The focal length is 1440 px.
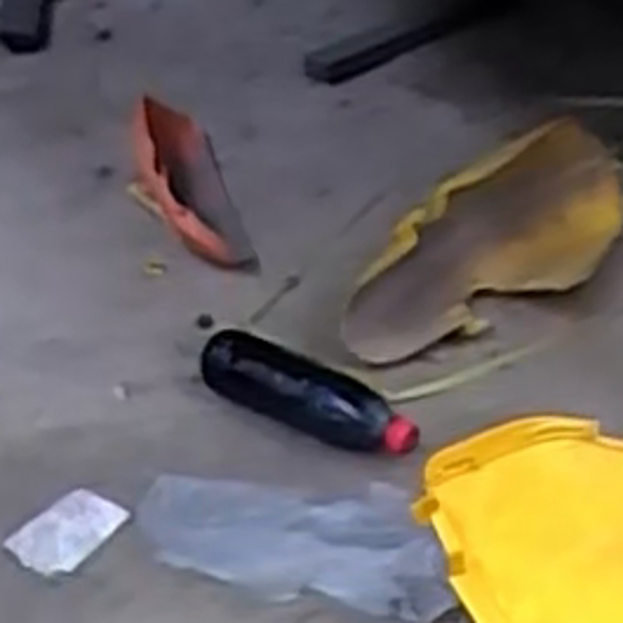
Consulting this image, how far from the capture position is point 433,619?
110.1 centimetres

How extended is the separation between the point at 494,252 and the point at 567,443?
13.57 inches

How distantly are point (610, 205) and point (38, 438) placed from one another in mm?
597

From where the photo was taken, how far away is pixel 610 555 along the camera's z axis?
1081mm

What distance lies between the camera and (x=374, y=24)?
7.179ft

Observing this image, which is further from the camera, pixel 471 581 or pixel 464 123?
pixel 464 123

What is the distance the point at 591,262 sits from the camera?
4.738ft

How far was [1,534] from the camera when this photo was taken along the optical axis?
4.033 feet

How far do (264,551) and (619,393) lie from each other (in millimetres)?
419

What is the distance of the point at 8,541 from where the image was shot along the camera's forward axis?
3.998ft

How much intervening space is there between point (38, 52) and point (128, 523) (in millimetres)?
808

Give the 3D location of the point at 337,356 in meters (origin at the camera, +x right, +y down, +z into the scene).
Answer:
(0.024, 0.042, 1.368)

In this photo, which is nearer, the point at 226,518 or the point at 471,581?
the point at 471,581

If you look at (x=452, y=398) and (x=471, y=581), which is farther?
(x=452, y=398)

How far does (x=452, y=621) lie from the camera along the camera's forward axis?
109.4cm

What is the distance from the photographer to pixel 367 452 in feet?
4.079

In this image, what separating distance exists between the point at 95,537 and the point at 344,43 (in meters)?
0.948

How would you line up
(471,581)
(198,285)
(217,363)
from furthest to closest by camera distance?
1. (198,285)
2. (217,363)
3. (471,581)

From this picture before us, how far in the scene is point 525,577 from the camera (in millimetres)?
1084

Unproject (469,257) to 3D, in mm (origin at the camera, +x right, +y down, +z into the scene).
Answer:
(153, -53, 1411)

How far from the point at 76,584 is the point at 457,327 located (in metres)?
0.431

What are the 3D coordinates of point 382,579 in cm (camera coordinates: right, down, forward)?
(5.5, 21.2, 113.1)

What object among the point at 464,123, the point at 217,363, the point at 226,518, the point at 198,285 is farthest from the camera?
the point at 464,123
